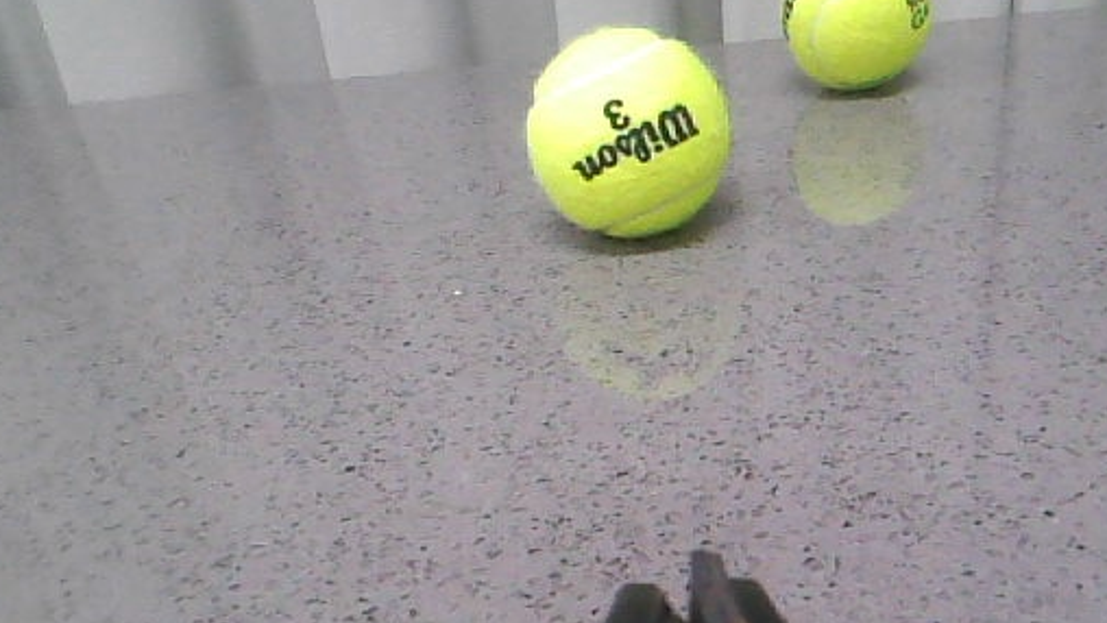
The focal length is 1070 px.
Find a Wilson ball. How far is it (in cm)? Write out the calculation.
Location: (630, 131)
Opposite edges: (604, 231), (653, 33)
Apparent size = sqrt((653 - 604)**2 + (231 - 33)**2) = 204 px
True size ~ 6.5 cm
Depth = focal length * true size / apparent size = 1070 * 6.5 / 204 = 34.1 cm
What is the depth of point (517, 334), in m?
0.314
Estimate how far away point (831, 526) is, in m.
0.222
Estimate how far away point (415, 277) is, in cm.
35.9
